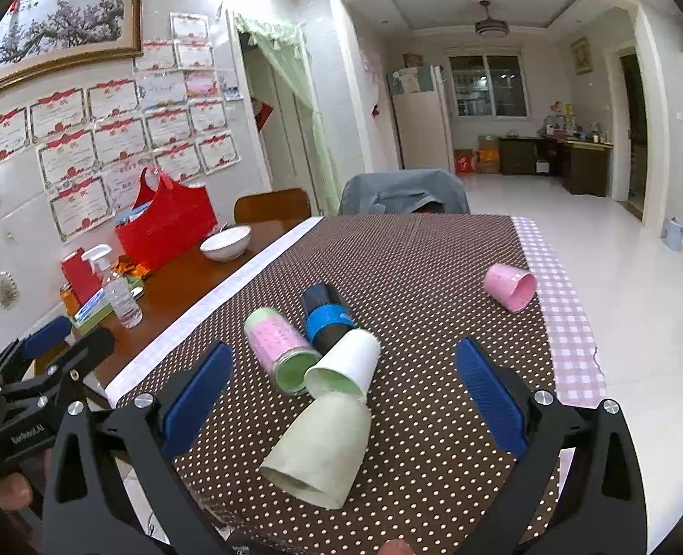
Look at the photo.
Q1. Pixel (181,86): how much farther than pixel (385,242)? Give it in mm.
A1. The gap is 338 millimetres.

Q2. Between pixel (149,75) and pixel (299,166), what's closest to the camera?
A2. Going with pixel (149,75).

Q3. Pixel (489,92) — depth? Give it in mm.
A3. 3426 millimetres or so.

